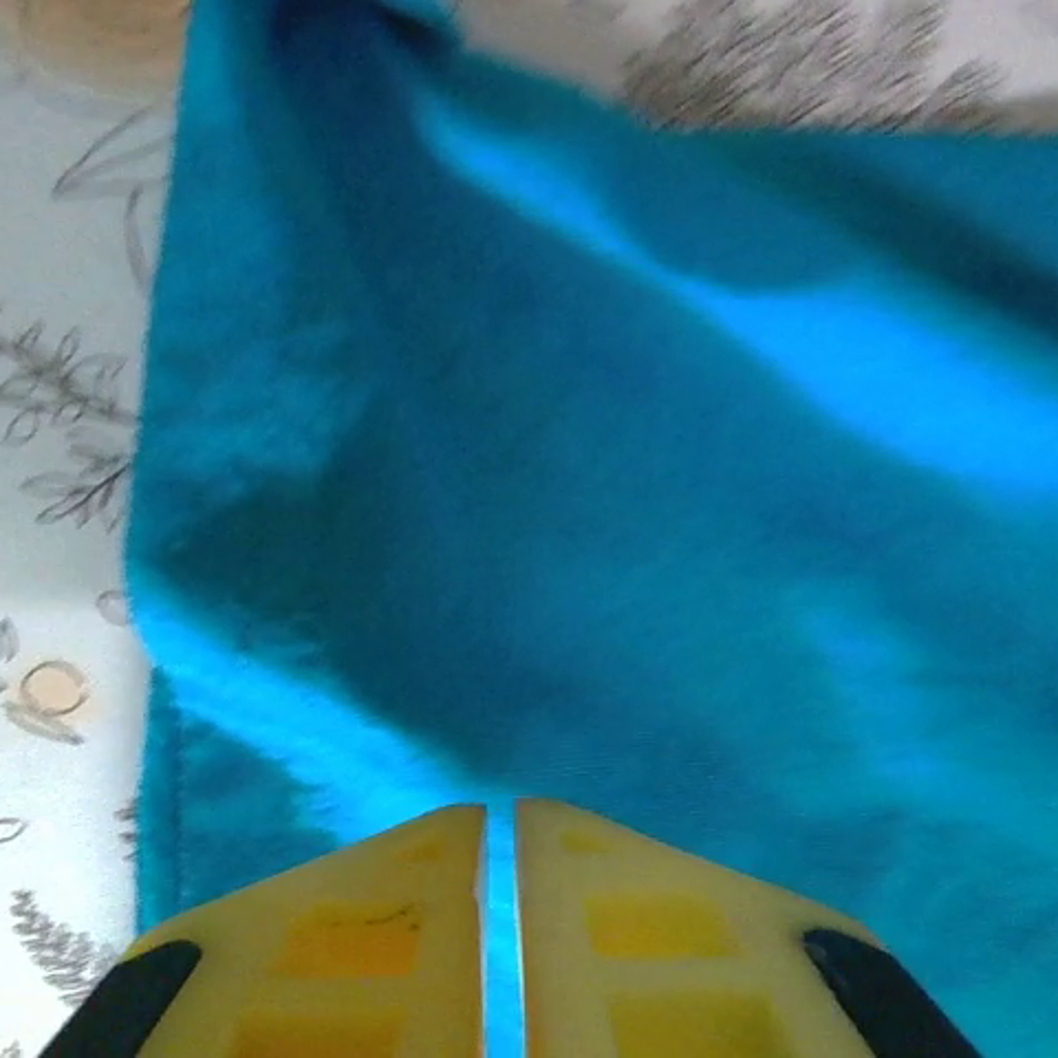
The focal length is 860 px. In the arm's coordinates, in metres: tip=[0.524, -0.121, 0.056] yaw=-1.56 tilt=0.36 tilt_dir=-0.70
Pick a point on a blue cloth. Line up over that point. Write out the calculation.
Blue cloth: at (710, 490)
Where the gripper would land: (460, 755)
Gap right in the image ≈ 0.037 m
Gap up in the image ≈ 0.034 m
Image right, in the arm's axes = (cos(yaw), sin(yaw)) = (cos(-1.56), sin(-1.56)) = (0.011, -1.000)
Image up, in the arm's axes = (-sin(yaw), cos(yaw)) = (1.000, 0.011)
Move = gap right × image right + gap up × image up = 0.037 × (0.011, -1.000) + 0.034 × (1.000, 0.011) = (0.034, -0.037) m
Target = tip + move = (0.524, -0.121) + (0.034, -0.037) = (0.558, -0.158) m
Distance to move = √(0.034² + (-0.037)²) = 0.050 m
Lined up already (within 0.02 m)? 0.050 ≥ 0.02, so no
